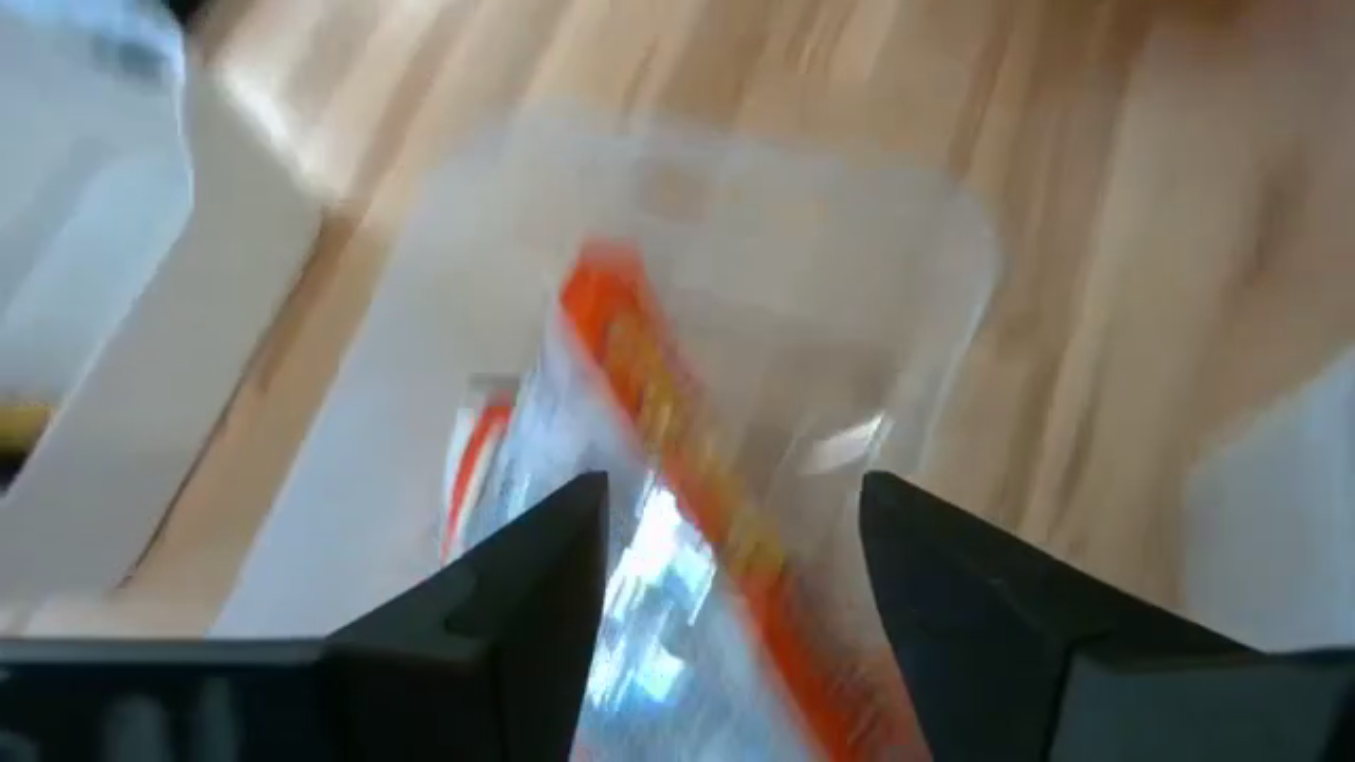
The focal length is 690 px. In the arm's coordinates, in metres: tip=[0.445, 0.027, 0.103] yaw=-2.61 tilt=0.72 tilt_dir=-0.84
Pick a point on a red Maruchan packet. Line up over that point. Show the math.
Red Maruchan packet: at (710, 509)
Where the gripper would land: (754, 524)
Error right in the image ≈ -0.007 m
Error up in the image ≈ 0.003 m
Image right, in the arm's axes = (cos(yaw), sin(yaw)) = (cos(-2.61), sin(-2.61)) = (-0.862, -0.507)
Image up, in the arm's axes = (-sin(yaw), cos(yaw)) = (0.507, -0.862)
Move = error right × image right + error up × image up = -0.007 × (-0.862, -0.507) + 0.003 × (0.507, -0.862) = (0.008, 0.001) m
Goal = tip + move = (0.445, 0.027) + (0.008, 0.001) = (0.453, 0.028) m
Distance to move = √(0.008² + 0.001²) = 0.008 m
Lined up before the move (within 0.02 m)? 0.008 < 0.02, so yes
